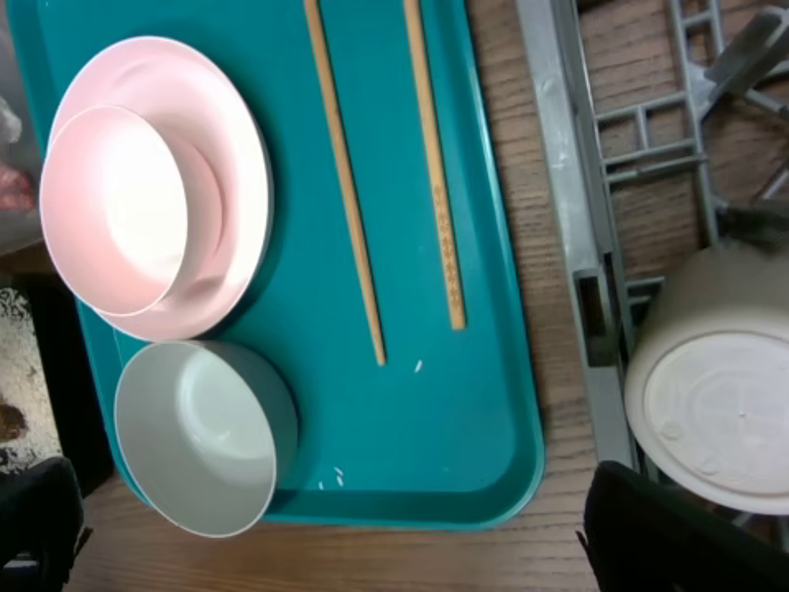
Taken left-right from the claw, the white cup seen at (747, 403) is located 104 mm right.
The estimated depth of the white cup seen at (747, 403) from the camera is 133 mm.
